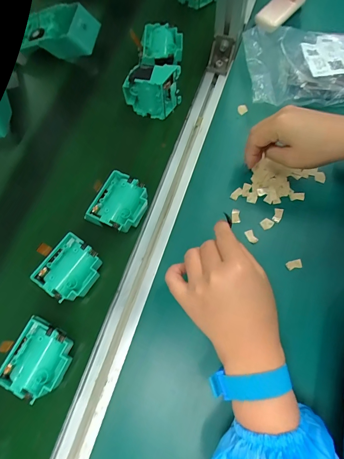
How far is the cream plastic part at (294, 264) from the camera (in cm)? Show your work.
Edges: (285, 266), (301, 263)
Physical size ≈ 2.2 cm
Size in pixels = √((301 − 285)² + (266 − 263)²) = 16 px
Focal length ≈ 300 px
Depth = focal length × physical size / size in pixels = 300 × 2.2 / 16 = 41.2 cm
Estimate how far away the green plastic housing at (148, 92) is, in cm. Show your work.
Edges: (123, 95), (181, 95)
Physical size ≈ 8.4 cm
Size in pixels = 181 − 123 = 58 px
Depth = focal length × physical size / size in pixels = 300 × 8.4 / 58 = 43.4 cm
